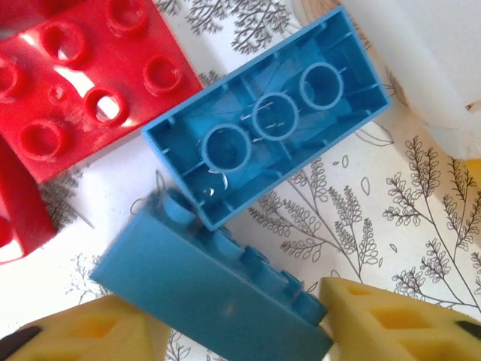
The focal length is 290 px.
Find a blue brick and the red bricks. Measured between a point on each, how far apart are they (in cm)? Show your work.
Blue brick: at (217, 301), depth ≈ 6.9 cm
Red bricks: at (82, 82), depth ≈ 7.0 cm
Difference in the image plane ≈ 6.2 cm
Depth difference = 7.0 - 6.9 = 0.1 cm
Total distance = √(difference in the image plane² + depth difference²) = √(6.2² + 0.1²) = 6.2 cm
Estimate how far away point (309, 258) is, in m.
0.110
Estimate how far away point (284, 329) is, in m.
0.074
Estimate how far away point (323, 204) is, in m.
0.110
